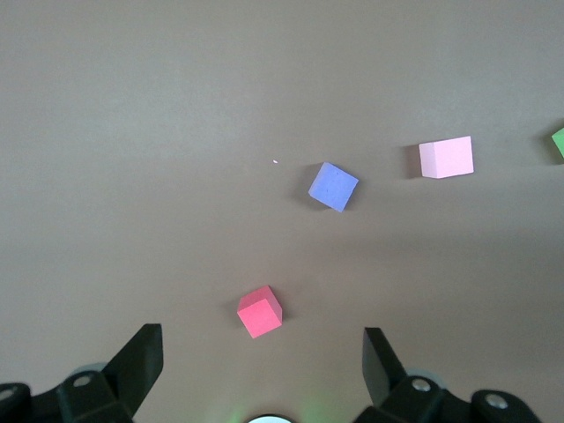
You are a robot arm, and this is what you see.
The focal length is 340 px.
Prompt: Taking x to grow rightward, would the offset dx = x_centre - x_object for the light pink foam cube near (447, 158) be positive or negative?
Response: negative

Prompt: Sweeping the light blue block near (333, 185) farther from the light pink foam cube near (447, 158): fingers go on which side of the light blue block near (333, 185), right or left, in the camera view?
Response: right

